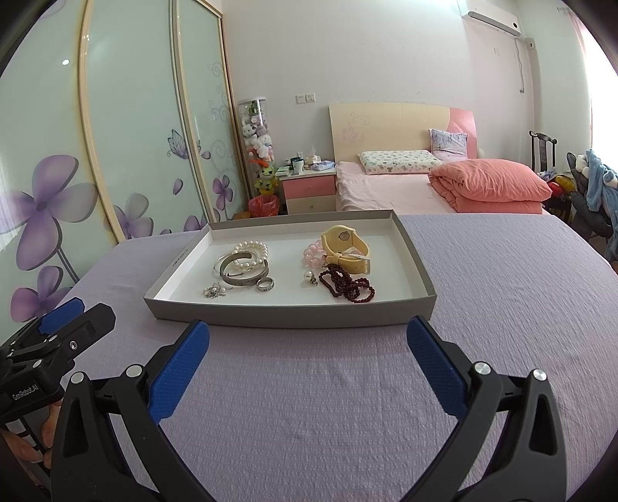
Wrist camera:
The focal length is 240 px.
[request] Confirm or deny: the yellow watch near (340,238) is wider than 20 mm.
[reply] Yes
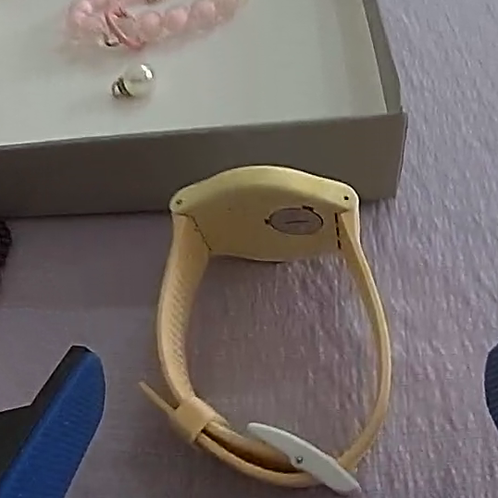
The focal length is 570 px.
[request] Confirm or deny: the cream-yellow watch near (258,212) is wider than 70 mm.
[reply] No
